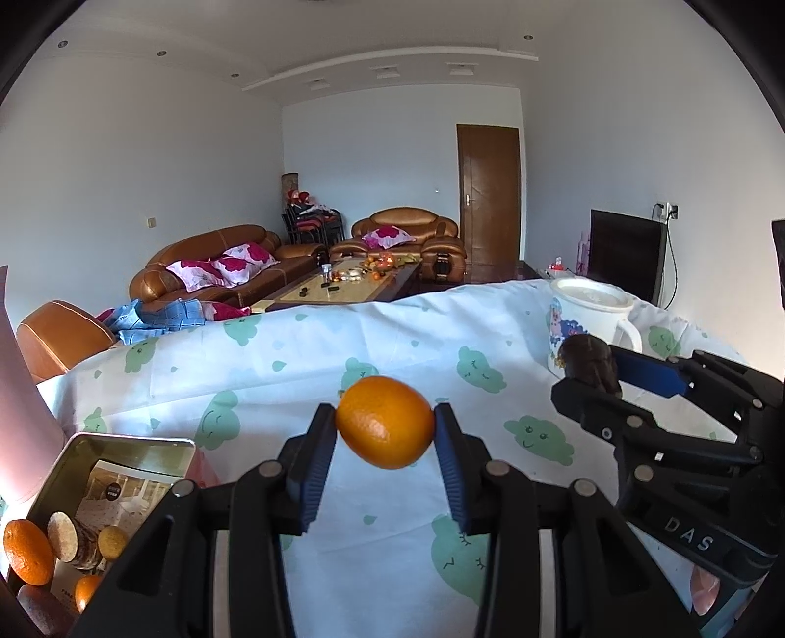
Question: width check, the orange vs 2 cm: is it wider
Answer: Yep

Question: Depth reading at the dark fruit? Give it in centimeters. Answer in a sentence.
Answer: It's 11.7 cm away.

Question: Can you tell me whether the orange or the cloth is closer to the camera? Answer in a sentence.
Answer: I'd say the orange.

